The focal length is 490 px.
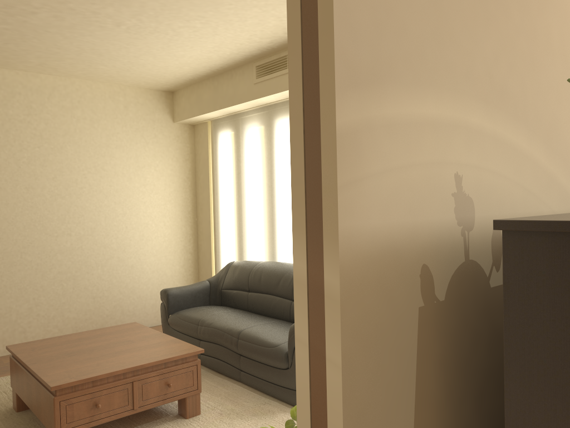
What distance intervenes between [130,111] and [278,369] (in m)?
3.82

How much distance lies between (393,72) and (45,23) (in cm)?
391

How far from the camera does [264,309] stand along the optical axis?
484 centimetres

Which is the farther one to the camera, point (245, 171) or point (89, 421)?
point (245, 171)

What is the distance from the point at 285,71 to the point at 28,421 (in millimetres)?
3599

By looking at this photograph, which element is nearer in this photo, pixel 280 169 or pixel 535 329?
pixel 535 329

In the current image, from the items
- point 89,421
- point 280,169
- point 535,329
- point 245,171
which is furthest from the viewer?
point 245,171

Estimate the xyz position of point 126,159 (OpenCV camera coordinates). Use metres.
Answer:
(-1.94, -0.67, 6.03)

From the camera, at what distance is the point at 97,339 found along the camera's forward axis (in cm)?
393

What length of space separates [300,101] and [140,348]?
3251 mm

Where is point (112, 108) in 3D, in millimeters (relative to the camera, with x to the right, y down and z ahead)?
(-2066, -1258, 5920)

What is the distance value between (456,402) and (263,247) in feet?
15.0

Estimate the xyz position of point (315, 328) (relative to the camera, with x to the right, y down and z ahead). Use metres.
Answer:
(0.05, 0.19, 0.82)

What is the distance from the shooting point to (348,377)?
792 millimetres

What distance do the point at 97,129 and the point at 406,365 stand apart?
5.62 metres

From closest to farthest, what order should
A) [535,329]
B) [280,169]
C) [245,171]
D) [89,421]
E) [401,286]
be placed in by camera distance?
[535,329]
[401,286]
[89,421]
[280,169]
[245,171]

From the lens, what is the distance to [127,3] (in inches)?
141

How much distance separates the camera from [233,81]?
5398 millimetres

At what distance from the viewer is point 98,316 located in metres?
5.82

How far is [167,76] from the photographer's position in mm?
5650

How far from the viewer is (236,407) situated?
3.70 meters

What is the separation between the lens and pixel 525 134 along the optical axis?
3.97ft

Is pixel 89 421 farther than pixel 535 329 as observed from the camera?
Yes
